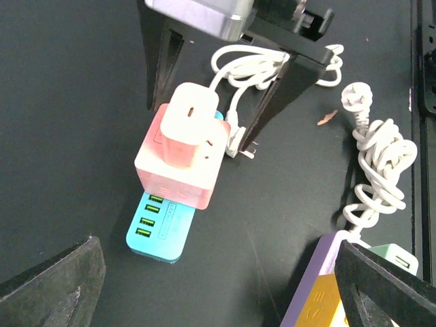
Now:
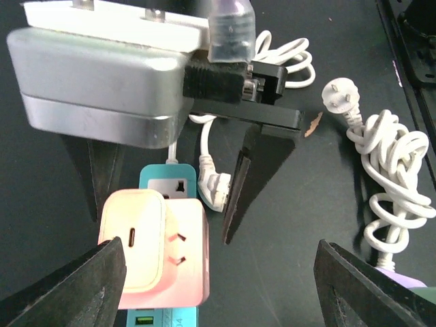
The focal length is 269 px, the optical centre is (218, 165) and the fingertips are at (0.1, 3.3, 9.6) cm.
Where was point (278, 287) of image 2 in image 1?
[263, 228]
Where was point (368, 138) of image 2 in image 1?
[368, 138]
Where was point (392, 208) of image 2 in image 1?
[371, 197]
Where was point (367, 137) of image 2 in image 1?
[368, 137]
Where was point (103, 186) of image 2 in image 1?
[161, 82]
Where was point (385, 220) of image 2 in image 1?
[364, 202]
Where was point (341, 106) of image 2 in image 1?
[355, 106]
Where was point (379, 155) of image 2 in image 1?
[373, 153]
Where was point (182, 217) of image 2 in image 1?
[214, 131]
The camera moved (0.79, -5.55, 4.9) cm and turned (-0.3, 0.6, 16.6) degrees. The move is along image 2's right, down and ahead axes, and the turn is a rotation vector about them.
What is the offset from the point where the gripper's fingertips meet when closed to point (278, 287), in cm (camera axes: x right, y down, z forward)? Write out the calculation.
In image 1: (263, 228)
Lens distortion: small
Corrected for the turn = (263, 228) rotated by (0.3, -0.6, -16.6) degrees = (276, 211)
Disparity in y = 211 - 287 = -76 px
Pixels from centre = 211 - 165 = 46 px
Depth = (focal length * move down - pixels from centre * move ahead) / disparity = (269 * (-5.55) - 46 * 4.9) / (-76) = (-1492.95 - 225.4) / (-76) = -1718.35 / (-76) = 22.6 cm
Right of the camera ≈ 5.1 cm
Down from the camera ≈ 10.4 cm
Offset = (right, down, depth) - fingertips = (5.1, 10.4, 22.6) - (0.1, 3.3, 9.6) = (5.0, 7.1, 13.0) cm
Between the fingers? no
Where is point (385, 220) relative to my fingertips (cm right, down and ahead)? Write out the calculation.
In image 1: (364, 202)
Lens distortion: small
Corrected for the turn = (364, 202) rotated by (0.3, -0.6, -16.6) degrees = (365, 158)
Disparity in y = 158 - 220 = -62 px
Pixels from centre = 158 - 165 = -7 px
Depth = (focal length * move down - pixels from centre * move ahead) / disparity = (269 * (-5.55) - (-7) * 4.9) / (-62) = (-1492.95 - (-34.3)) / (-62) = -1458.65 / (-62) = 23.5 cm
Right of the camera ≈ 14.8 cm
Down from the camera ≈ 4.9 cm
Offset = (right, down, depth) - fingertips = (14.8, 4.9, 23.5) - (0.1, 3.3, 9.6) = (14.7, 1.6, 13.9) cm
Between the fingers? no
